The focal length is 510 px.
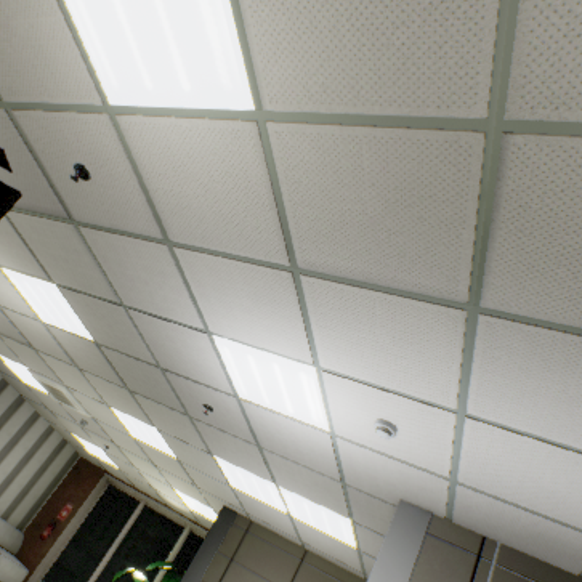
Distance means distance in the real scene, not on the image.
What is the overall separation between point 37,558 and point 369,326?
11778mm

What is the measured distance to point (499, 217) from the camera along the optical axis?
2.27 metres

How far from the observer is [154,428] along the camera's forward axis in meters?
7.26

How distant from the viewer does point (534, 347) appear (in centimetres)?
271

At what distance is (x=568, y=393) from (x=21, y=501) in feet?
40.6

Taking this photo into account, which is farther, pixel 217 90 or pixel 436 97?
pixel 217 90

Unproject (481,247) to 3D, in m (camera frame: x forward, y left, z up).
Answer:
(2.44, -0.83, 0.19)

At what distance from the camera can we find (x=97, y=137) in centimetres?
306

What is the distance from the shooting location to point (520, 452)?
11.3ft

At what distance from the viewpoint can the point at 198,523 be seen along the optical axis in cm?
1117

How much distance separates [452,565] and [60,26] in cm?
482

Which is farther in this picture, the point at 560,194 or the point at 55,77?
the point at 55,77

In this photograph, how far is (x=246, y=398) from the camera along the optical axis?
4869 millimetres

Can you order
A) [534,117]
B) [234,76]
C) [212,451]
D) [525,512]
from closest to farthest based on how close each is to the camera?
[534,117]
[234,76]
[525,512]
[212,451]

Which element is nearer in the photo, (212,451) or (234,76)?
(234,76)

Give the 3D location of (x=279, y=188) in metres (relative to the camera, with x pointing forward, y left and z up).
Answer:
(2.72, 0.07, 0.53)

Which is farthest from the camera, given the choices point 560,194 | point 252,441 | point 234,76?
point 252,441

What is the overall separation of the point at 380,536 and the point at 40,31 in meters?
5.74

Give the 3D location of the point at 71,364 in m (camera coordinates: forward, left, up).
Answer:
(7.02, 3.18, -1.07)

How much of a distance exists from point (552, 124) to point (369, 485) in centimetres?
387

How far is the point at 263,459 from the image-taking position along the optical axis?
19.4ft

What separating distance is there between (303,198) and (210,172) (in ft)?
1.86

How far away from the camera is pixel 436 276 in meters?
2.66
